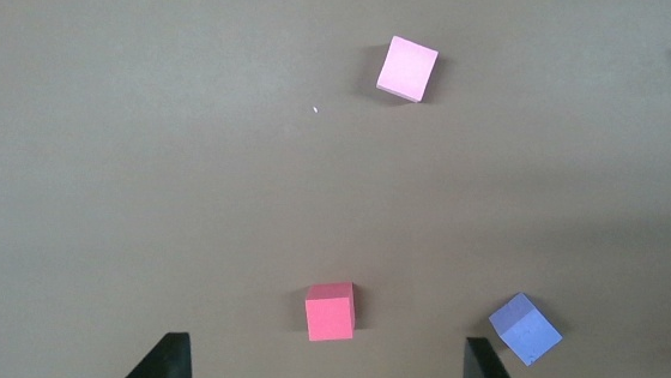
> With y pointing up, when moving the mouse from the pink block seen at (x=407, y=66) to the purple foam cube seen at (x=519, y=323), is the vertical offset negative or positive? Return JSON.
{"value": "negative"}
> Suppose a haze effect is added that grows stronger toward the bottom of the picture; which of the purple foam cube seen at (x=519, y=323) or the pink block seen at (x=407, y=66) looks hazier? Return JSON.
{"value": "the purple foam cube"}
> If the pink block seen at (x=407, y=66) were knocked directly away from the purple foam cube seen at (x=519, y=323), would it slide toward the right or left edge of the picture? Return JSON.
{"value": "left"}
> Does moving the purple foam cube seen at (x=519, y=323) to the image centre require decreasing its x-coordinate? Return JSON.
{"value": "yes"}
